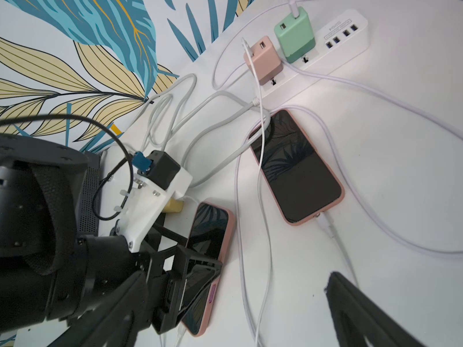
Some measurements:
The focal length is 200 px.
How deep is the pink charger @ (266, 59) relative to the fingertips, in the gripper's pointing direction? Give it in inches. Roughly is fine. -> 9 inches in the pointing direction.
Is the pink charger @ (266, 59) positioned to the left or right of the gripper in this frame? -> Right, as far as I can tell.
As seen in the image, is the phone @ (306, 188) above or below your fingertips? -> In the image, the phone @ (306, 188) is above the fingertips.
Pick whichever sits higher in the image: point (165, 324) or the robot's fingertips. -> In the image, the robot's fingertips appear higher than point (165, 324).
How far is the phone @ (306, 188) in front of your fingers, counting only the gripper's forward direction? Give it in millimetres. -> 136 millimetres.
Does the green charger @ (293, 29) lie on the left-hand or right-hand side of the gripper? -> For the green charger @ (293, 29), it's right.
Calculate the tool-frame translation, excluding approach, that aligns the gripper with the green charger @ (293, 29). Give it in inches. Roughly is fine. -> Shift 3 inches right and 5 inches up.
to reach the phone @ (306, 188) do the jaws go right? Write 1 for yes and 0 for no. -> 1
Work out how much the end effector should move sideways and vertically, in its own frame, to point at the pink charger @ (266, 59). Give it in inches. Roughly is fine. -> Go 2 inches right and 4 inches up.
